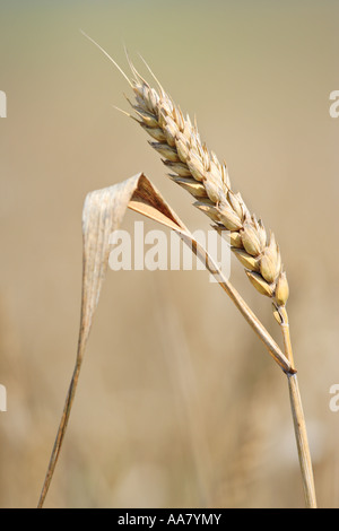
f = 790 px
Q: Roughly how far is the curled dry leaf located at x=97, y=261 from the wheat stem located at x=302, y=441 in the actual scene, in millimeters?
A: That's roughly 90 millimeters.
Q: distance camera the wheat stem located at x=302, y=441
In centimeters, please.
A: Looks like 26.2 centimeters.
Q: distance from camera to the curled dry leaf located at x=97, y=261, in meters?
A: Approximately 0.256 meters.
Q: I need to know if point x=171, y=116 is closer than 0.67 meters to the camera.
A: Yes
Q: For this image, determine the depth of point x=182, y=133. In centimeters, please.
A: Its depth is about 29.5 centimeters.
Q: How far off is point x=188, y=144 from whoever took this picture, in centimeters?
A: Estimated at 29.2 centimeters.
